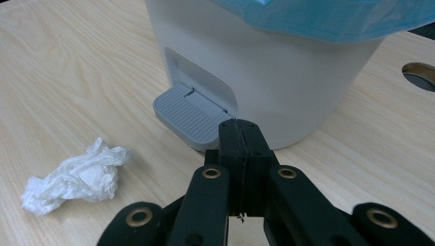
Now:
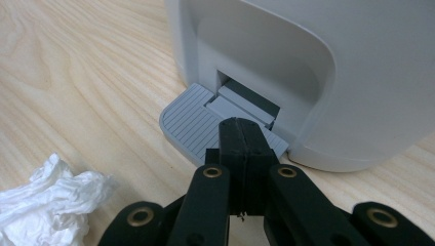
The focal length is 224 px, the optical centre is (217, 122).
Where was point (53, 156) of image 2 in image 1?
[99, 138]
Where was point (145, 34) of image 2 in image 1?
[151, 55]
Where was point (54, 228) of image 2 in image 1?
[104, 172]
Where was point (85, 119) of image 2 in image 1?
[113, 117]
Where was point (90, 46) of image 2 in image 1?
[113, 66]
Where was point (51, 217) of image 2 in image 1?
[102, 167]
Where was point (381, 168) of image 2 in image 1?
[298, 147]
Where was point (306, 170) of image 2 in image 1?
hidden
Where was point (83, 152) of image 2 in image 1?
[113, 137]
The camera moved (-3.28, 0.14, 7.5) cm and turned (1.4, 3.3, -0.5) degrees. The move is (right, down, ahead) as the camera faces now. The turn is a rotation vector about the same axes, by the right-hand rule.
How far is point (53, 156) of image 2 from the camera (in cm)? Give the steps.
Same point in image 1: (99, 138)
Lens distortion: small
Corrected for the turn = (99, 138) rotated by (-1.4, -3.3, 0.5) degrees = (82, 143)
Parallax in x = 82 - 53 = 29 px
Pixels from centre = 82 - 217 = -135 px
Depth = (focal length * move right - pixels from centre * move ahead) / parallax = (224 * (-3.28) - (-135) * 7.5) / 29 = (-734.72 - (-1012.5)) / 29 = 277.78 / 29 = 9.6 cm
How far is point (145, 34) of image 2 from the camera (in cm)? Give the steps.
Same point in image 1: (151, 55)
Lens distortion: small
Corrected for the turn = (151, 55) rotated by (-1.4, -3.3, 0.5) degrees = (138, 59)
Parallax in y = 59 - 34 = 25 px
Pixels from centre = 59 - 122 = -63 px
Depth = (focal length * move down - pixels from centre * move ahead) / parallax = (224 * 0.14 - (-63) * 7.5) / 25 = (31.36 - (-472.5)) / 25 = 503.86 / 25 = 20.2 cm
